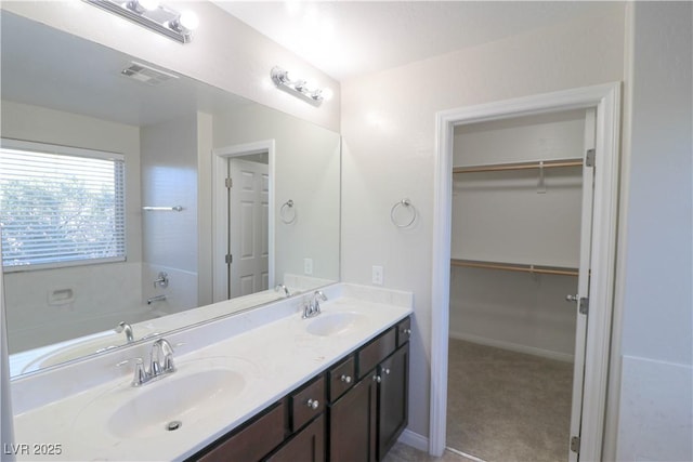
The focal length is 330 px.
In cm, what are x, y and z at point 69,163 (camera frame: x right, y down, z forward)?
(-98, -24, 117)

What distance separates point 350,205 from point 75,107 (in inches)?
60.6

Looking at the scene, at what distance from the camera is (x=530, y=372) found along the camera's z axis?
3.02 meters

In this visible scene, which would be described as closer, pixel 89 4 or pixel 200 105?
pixel 89 4

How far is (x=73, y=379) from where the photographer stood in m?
1.09

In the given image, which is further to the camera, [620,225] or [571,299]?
[571,299]

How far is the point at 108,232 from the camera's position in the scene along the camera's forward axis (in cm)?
128

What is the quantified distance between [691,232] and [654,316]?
14.5 inches

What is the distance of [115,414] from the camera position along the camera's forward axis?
100 cm

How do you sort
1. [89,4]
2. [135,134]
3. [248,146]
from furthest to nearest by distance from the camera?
1. [248,146]
2. [135,134]
3. [89,4]

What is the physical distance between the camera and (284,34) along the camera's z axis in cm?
173

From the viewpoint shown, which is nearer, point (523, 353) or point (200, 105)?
point (200, 105)

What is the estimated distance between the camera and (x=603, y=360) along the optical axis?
5.24 feet

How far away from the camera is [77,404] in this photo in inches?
40.9

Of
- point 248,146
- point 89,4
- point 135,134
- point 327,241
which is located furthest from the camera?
point 327,241

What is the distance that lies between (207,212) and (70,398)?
0.87 meters

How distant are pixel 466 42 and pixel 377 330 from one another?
1624 millimetres

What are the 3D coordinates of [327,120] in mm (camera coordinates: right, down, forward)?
(-128, -748, 2234)

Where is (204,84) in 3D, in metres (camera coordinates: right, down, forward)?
(-0.65, -0.66, 1.50)

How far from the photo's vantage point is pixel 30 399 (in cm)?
100

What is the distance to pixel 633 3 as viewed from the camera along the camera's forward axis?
4.53 feet

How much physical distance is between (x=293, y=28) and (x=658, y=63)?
1613 mm

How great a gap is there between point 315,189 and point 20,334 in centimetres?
161
